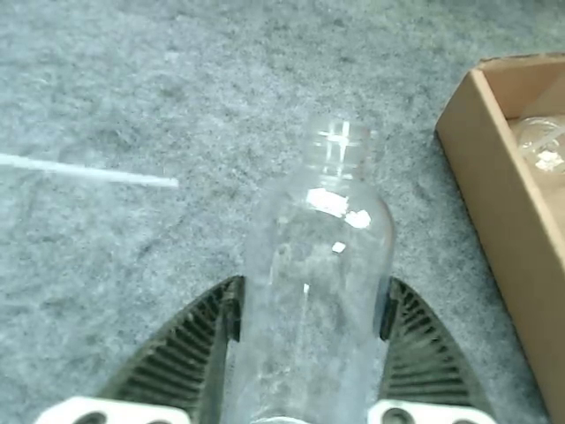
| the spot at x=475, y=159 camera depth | 7 inches |
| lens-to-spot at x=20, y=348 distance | 6 inches |
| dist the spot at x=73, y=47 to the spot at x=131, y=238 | 4 inches |
